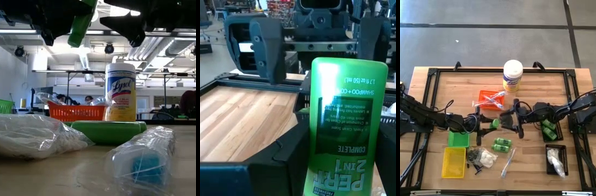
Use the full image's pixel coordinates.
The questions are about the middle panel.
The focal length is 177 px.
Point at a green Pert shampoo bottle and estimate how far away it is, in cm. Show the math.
Position in the image: (347, 125)
Endpoints: (309, 126), (378, 130)
Span in the image = √((378 - 309)² + (130 - 126)²) = 69 px
True span ≈ 3.5 cm
Depth = focal length · true span / span in the image = 177 · 3.5 / 69 = 9.0 cm
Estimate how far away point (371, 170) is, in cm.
9.4
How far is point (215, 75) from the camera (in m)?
2.815
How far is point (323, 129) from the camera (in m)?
0.089
